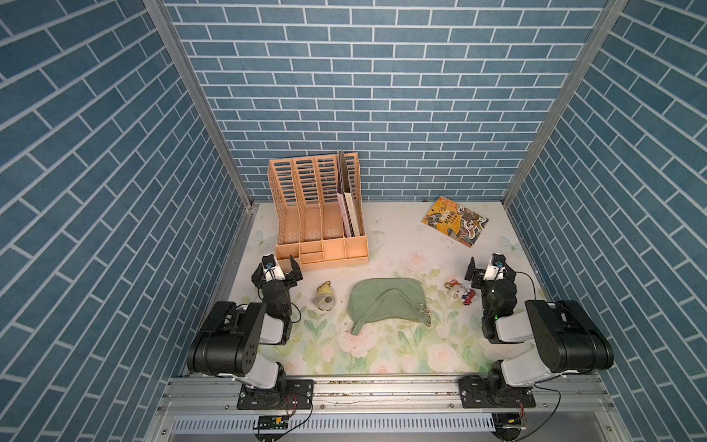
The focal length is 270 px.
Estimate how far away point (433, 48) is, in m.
0.797
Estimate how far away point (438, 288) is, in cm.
96.1
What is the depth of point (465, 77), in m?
0.855
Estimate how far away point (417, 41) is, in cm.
77.8
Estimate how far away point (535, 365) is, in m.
0.540
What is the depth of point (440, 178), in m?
1.169
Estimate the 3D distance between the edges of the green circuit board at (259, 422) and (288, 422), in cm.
8.0
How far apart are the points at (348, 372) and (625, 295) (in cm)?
76.5
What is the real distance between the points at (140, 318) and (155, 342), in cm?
9.7
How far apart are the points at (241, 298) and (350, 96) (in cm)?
78.1
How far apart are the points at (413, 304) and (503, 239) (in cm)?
50.0
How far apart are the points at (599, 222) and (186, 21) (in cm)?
128.6
